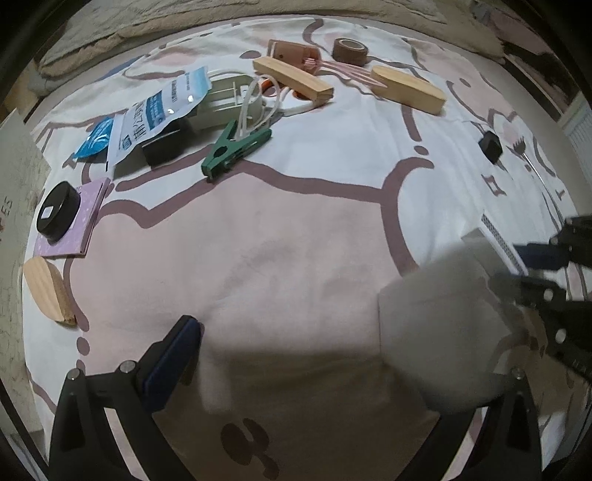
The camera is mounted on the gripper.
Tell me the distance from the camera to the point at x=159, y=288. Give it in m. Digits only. 0.103
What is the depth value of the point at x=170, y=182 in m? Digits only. 0.125
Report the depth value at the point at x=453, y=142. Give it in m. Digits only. 0.154
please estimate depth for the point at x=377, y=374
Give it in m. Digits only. 0.092
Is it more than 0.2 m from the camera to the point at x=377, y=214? no
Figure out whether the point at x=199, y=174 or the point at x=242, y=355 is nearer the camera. point at x=242, y=355
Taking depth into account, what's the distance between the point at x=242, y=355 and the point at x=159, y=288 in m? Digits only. 0.055
